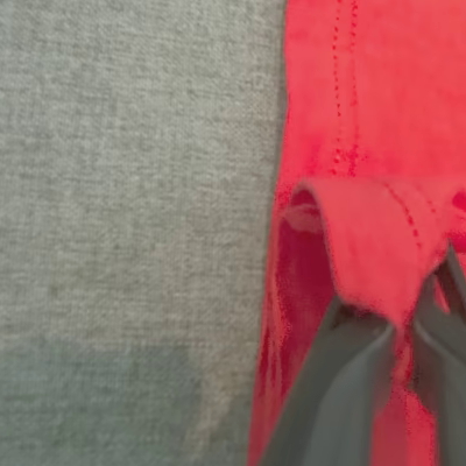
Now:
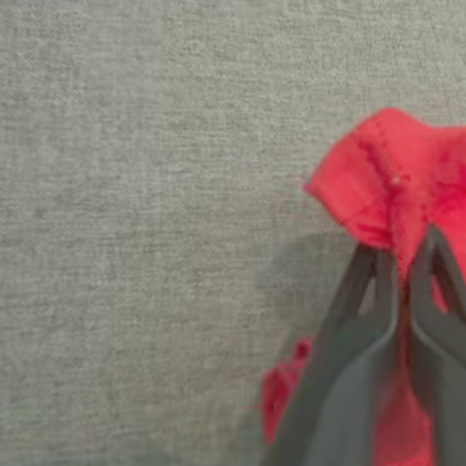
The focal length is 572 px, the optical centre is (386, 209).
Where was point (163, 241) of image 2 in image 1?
[199, 335]
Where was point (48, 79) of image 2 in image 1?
[78, 113]
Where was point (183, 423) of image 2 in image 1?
out of view
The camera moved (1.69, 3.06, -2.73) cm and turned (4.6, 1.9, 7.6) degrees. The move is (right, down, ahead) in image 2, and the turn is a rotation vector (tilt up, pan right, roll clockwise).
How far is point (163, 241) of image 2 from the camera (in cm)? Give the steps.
In image 1: (199, 335)
Lens distortion: small
With the camera's turn undone = (199, 335) rotated by (-4.6, -1.9, -7.6) degrees = (195, 412)
Shift in y = 412 - 241 = 171 px
Pixels from centre = 412 - 209 = 203 px
Depth = (focal length · move down - pixels from centre · move ahead) / shift = (572 · 3.06 - 203 · (-2.73)) / 171 = (1750.32 - (-554.19)) / 171 = 2304.51 / 171 = 13.5 cm
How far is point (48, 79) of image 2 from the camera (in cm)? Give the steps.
In image 1: (78, 113)
Lens distortion: too large to triangulate
Estimated depth ≈ 14.0 cm
